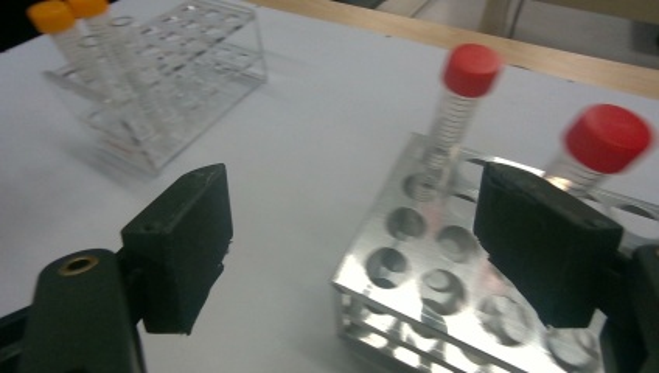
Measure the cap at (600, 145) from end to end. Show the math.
Physical size ≈ 2.0 cm
Edge pixels: (585, 165), (629, 112)
Size in pixels = √((629 - 585)² + (165 - 112)²) = 69 px
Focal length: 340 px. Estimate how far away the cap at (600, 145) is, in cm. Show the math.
Distance from the camera = focal length · physical size / size in pixels = 340 · 2.0 / 69 = 9.9 cm
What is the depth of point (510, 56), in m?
0.41
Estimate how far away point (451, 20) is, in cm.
193.6
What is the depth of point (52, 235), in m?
0.24
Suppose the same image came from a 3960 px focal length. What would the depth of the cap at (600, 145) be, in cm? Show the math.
Distance from the camera = focal length · physical size / size in pixels = 3960 · 2.0 / 69 = 114.8 cm
